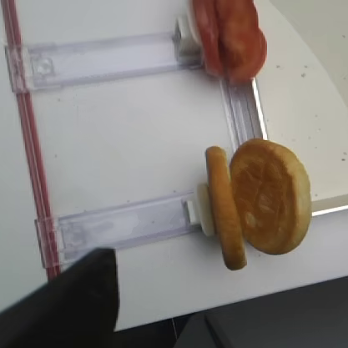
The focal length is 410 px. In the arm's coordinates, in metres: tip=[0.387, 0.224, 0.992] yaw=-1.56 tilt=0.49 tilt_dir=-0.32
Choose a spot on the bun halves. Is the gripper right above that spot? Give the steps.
Bun halves: at (258, 201)
Where the gripper would land: (186, 238)
Error right in the image ≈ 0.051 m
Error up in the image ≈ 0.029 m
Image right, in the arm's axes = (cos(yaw), sin(yaw)) = (cos(-1.56), sin(-1.56)) = (0.011, -1.000)
Image up, in the arm's axes = (-sin(yaw), cos(yaw)) = (1.000, 0.011)
Move = error right · image right + error up · image up = 0.051 · (0.011, -1.000) + 0.029 · (1.000, 0.011) = (0.030, -0.051) m
New position = tip + move = (0.387, 0.224) + (0.030, -0.051) = (0.417, 0.173) m
Length of the move = √(0.030² + (-0.051)²) = 0.059 m
Lined up (within 0.02 m)? 0.059 ≥ 0.02, so no
